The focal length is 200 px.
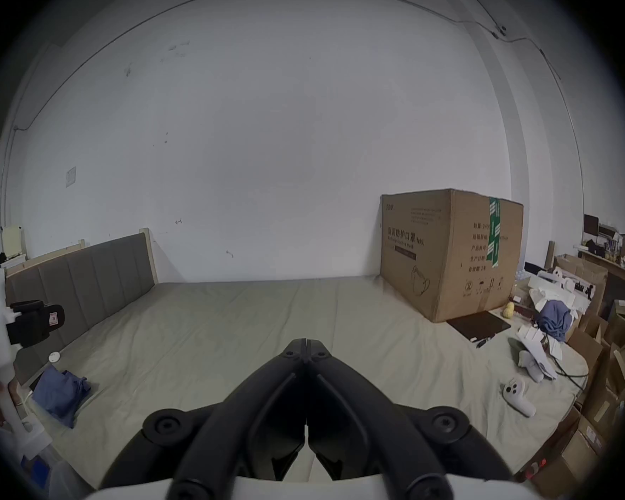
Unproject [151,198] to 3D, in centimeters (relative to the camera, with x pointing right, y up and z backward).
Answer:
(-105.2, 35.4, -101.7)

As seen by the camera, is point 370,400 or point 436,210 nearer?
point 370,400

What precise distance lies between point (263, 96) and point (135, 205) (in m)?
1.114

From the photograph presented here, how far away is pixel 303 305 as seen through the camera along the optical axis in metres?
0.838

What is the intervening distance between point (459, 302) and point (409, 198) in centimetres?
50.1

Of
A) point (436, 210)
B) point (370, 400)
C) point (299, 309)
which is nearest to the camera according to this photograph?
point (370, 400)

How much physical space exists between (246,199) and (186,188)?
0.403 meters

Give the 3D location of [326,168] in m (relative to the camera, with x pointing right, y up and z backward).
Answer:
(0.085, 0.471, -1.100)

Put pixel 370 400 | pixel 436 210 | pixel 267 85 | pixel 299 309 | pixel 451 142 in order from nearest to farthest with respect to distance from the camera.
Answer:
pixel 370 400 < pixel 436 210 < pixel 299 309 < pixel 267 85 < pixel 451 142

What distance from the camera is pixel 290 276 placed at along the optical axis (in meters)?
1.207

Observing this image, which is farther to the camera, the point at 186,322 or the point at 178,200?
the point at 178,200

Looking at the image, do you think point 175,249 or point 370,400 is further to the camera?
point 175,249

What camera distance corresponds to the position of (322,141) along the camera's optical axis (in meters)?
1.064

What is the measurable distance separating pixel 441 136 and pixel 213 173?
60.44 inches

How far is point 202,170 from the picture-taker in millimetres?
1030

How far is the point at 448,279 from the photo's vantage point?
617 millimetres

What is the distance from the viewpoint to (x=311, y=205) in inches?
44.76

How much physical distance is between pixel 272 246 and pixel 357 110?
991 mm

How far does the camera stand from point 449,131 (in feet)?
3.572

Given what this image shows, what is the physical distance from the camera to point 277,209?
112.3cm

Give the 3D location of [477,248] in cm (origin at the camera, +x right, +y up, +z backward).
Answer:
(62.1, 1.2, -59.7)

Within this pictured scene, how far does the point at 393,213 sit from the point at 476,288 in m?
0.567

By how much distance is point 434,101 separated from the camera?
1034 mm
